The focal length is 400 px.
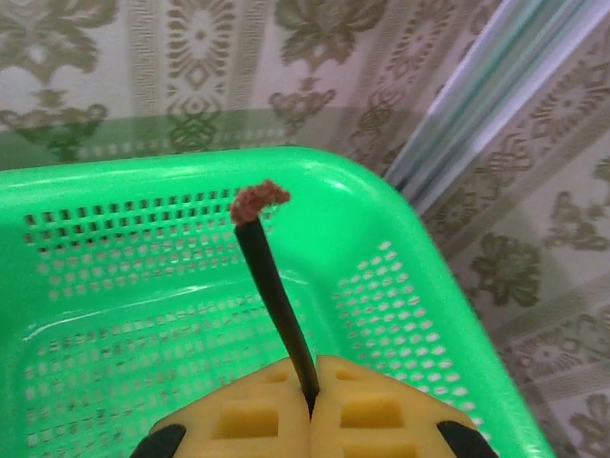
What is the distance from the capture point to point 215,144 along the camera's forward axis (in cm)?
26.3

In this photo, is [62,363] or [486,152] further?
[486,152]

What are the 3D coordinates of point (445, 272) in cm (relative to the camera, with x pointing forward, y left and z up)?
(21.7, -7.6, -2.4)

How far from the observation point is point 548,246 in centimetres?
30.3

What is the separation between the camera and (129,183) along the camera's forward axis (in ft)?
0.64

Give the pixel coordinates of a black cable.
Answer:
(276, 297)

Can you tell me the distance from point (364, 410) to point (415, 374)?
17.0cm

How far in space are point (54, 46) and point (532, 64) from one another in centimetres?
28.7

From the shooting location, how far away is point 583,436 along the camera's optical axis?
0.31 metres

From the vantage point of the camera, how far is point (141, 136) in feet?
0.76

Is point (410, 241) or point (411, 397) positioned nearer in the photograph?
point (411, 397)

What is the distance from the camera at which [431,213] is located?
15.93 inches

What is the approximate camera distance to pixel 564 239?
29.2 cm

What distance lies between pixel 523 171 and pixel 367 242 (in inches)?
6.05

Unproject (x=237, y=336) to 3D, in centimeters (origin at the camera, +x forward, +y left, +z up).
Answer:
(26.2, 4.4, -7.0)

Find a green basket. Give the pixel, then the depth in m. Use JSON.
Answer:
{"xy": [177, 168], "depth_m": 0.204}

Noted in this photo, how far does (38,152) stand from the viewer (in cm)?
21.3

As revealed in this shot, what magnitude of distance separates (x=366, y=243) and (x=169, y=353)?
0.14 metres

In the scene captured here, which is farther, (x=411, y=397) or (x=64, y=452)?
(x=64, y=452)
